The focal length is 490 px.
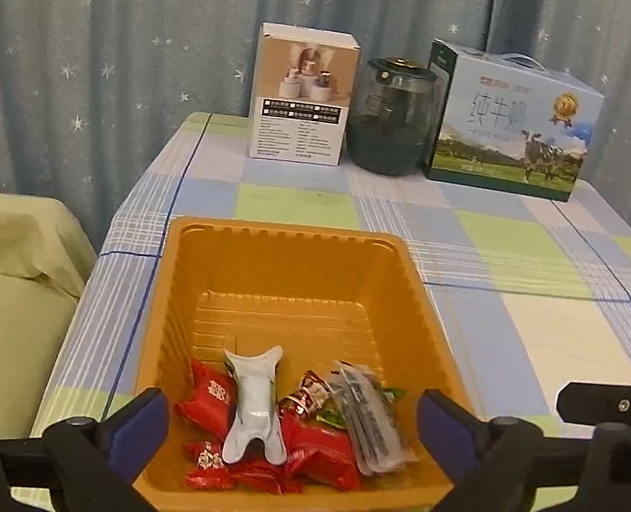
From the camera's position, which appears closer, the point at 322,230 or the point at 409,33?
the point at 322,230

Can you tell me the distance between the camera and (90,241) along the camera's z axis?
3.364 ft

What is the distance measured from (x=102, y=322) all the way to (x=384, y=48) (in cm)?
74.1

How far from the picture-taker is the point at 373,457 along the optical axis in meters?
0.30

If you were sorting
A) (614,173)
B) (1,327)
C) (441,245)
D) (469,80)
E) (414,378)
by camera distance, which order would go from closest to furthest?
(414,378) < (441,245) < (469,80) < (1,327) < (614,173)

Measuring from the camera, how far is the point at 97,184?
972 mm

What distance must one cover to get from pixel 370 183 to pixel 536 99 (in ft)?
0.99

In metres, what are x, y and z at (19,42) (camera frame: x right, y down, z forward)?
(-0.597, -0.447, 0.803)

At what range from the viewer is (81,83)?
833 mm

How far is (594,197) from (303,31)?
616 mm

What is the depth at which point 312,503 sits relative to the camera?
0.768ft

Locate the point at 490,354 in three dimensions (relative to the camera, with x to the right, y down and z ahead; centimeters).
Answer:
(17.0, 9.4, 44.6)

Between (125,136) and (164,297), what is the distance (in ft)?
2.29

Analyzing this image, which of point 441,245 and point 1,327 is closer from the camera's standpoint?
point 441,245

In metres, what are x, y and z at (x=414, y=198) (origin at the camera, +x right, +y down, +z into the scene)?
(0.140, -0.083, 0.685)

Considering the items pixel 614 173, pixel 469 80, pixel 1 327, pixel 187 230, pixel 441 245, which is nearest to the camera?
pixel 187 230

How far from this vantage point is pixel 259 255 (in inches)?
17.47

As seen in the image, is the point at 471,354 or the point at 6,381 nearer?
the point at 471,354

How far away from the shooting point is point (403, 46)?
84.9cm

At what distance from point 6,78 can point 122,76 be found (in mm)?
290

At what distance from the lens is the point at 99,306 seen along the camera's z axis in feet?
1.36

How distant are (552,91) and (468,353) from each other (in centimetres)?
47.6

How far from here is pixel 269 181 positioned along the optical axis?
2.138 feet
